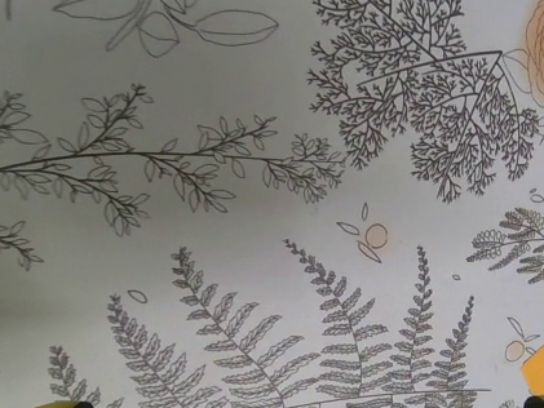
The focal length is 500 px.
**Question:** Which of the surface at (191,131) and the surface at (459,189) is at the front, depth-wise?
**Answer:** the surface at (191,131)

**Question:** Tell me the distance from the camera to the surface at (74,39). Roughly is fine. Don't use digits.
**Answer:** eleven centimetres

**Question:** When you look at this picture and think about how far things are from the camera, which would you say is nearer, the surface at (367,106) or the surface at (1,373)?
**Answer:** the surface at (1,373)

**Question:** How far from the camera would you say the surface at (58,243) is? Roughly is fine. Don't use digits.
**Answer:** twelve centimetres

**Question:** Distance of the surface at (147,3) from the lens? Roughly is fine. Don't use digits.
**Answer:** twelve centimetres

